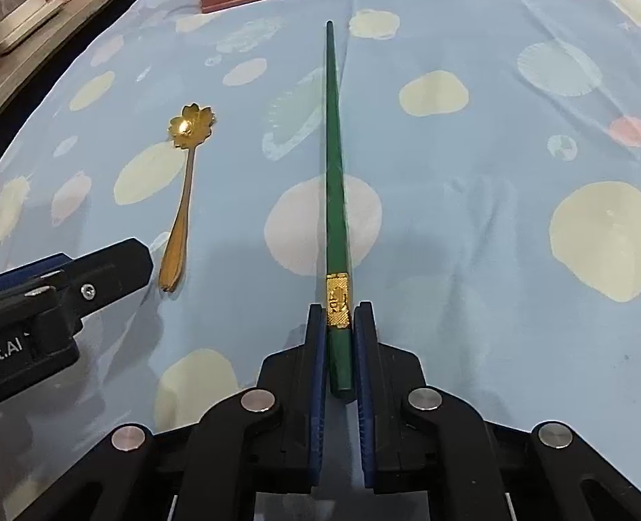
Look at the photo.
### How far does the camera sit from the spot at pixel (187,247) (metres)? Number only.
0.175

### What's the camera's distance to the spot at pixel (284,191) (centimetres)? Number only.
17.6

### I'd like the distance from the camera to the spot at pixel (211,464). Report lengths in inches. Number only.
2.4

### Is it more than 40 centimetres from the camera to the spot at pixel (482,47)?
no

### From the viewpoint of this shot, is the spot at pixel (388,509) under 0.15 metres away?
yes

